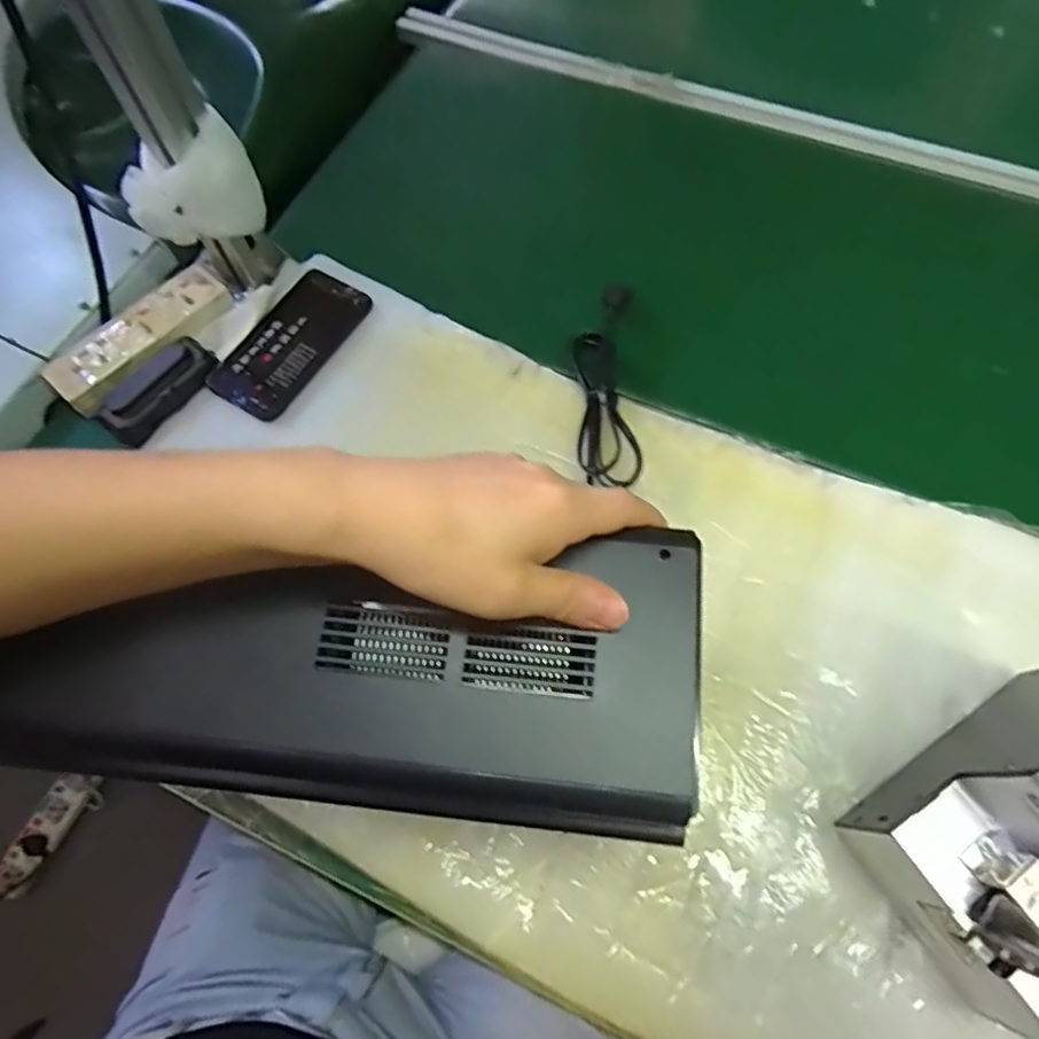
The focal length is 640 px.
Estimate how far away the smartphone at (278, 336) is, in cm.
58.8
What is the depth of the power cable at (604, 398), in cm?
56.7
